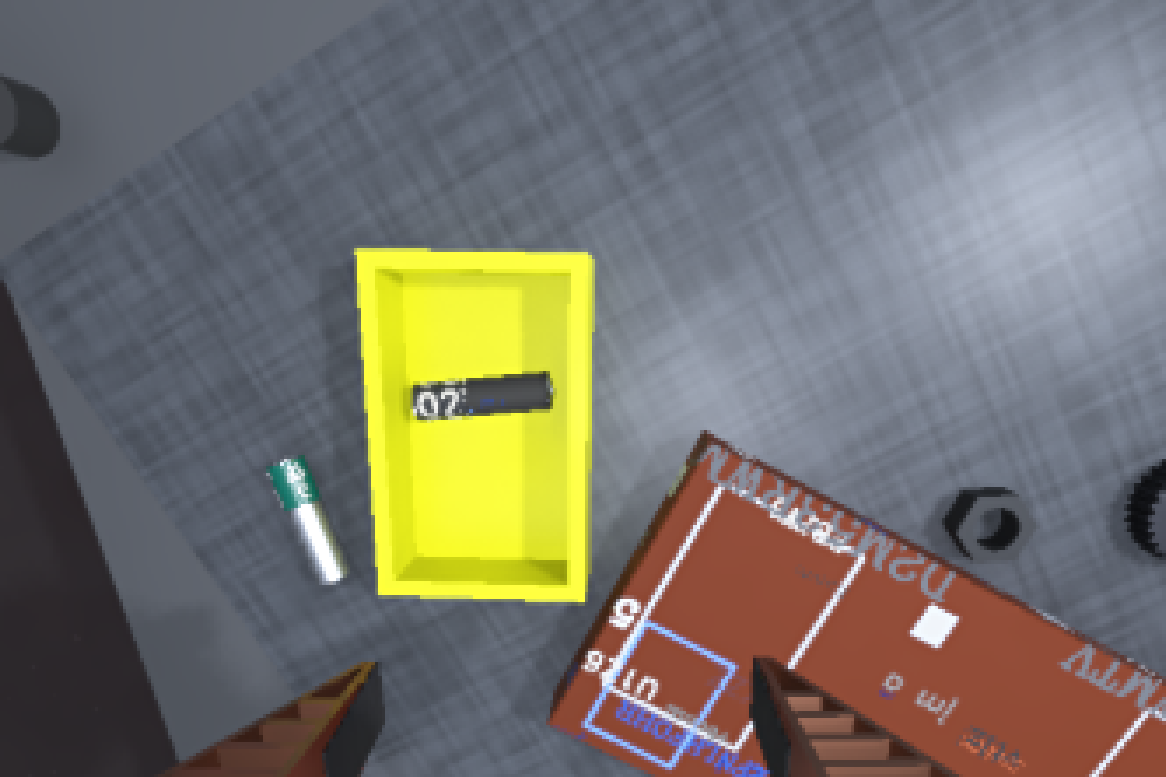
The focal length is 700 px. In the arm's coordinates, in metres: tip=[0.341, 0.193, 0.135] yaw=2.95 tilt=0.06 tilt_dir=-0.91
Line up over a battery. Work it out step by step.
Battery: at (481, 397)
Going straight down, the gripper lands at: (597, 530)
Gap right in the picture ≈ -0.040 m
Gap up in the picture ≈ 0.055 m
Picture right, in the arm's axes = (cos(yaw), sin(yaw)) = (cos(2.95), sin(2.95)) = (-0.982, 0.190)
Picture up, in the arm's axes = (-sin(yaw), cos(yaw)) = (-0.190, -0.982)
Move = gap right × picture right + gap up × picture up = -0.040 × (-0.982, 0.190) + 0.055 × (-0.190, -0.982) = (0.029, -0.062) m
Goal = tip + move = (0.341, 0.193) + (0.029, -0.062) = (0.370, 0.131) m
Distance to move = √(0.029² + (-0.062)²) = 0.068 m
Lined up already (within 0.02 m)? 0.068 ≥ 0.02, so no
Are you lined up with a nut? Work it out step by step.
Nut: at (1006, 530)
Going straight down, the gripper lands at: (597, 530)
Gap right in the picture ≈ 0.157 m
Gap up in the picture ≈ 0.002 m
Picture right, in the arm's axes = (cos(yaw), sin(yaw)) = (cos(2.95), sin(2.95)) = (-0.982, 0.190)
Picture up, in the arm's axes = (-sin(yaw), cos(yaw)) = (-0.190, -0.982)
Move = gap right × picture right + gap up × picture up = 0.157 × (-0.982, 0.190) + 0.002 × (-0.190, -0.982) = (-0.155, 0.028) m
Goal = tip + move = (0.341, 0.193) + (-0.155, 0.028) = (0.186, 0.221) m
Distance to move = √((-0.155)² + 0.028²) = 0.158 m
Lined up (within 0.02 m)? 0.158 ≥ 0.02, so no
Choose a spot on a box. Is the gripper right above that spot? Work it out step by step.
Box: at (877, 652)
Going straight down, the gripper lands at: (597, 530)
Gap right in the picture ≈ 0.105 m
Gap up in the picture ≈ -0.040 m
Picture right, in the arm's axes = (cos(yaw), sin(yaw)) = (cos(2.95), sin(2.95)) = (-0.982, 0.190)
Picture up, in the arm's axes = (-sin(yaw), cos(yaw)) = (-0.190, -0.982)
Move = gap right × picture right + gap up × picture up = 0.105 × (-0.982, 0.190) + (-0.040) × (-0.190, -0.982) = (-0.096, 0.059) m
Goal = tip + move = (0.341, 0.193) + (-0.096, 0.059) = (0.245, 0.252) m
Distance to move = √((-0.096)² + 0.059²) = 0.113 m
Lined up (within 0.02 m)? 0.113 ≥ 0.02, so no
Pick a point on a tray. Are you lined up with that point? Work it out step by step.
Tray: at (477, 470)
Going straight down, the gripper lands at: (597, 530)
Gap right in the picture ≈ -0.047 m
Gap up in the picture ≈ 0.025 m
Picture right, in the arm's axes = (cos(yaw), sin(yaw)) = (cos(2.95), sin(2.95)) = (-0.982, 0.190)
Picture up, in the arm's axes = (-sin(yaw), cos(yaw)) = (-0.190, -0.982)
Move = gap right × picture right + gap up × picture up = -0.047 × (-0.982, 0.190) + 0.025 × (-0.190, -0.982) = (0.041, -0.033) m
Goal = tip + move = (0.341, 0.193) + (0.041, -0.033) = (0.382, 0.160) m
Distance to move = √(0.041² + (-0.033)²) = 0.053 m
Lined up (within 0.02 m)? 0.053 ≥ 0.02, so no
